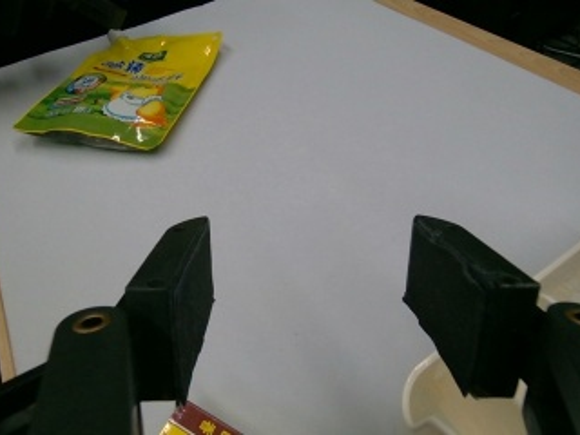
> the surface at x=95, y=234 or the surface at x=78, y=71 nearer to camera
the surface at x=95, y=234
> Relative to the camera, is the surface at x=75, y=325 farther off than the surface at x=154, y=178? Answer yes or no.
no
> Which one is closer up, the surface at x=223, y=283 or the surface at x=53, y=116?
the surface at x=223, y=283
> Length of the straight line joining the surface at x=223, y=283 and the surface at x=53, y=116? Don't use digits.
two hundred forty-two millimetres
> Need depth of the surface at x=171, y=87 from the camera. Don't use digits.
three hundred ninety-nine millimetres
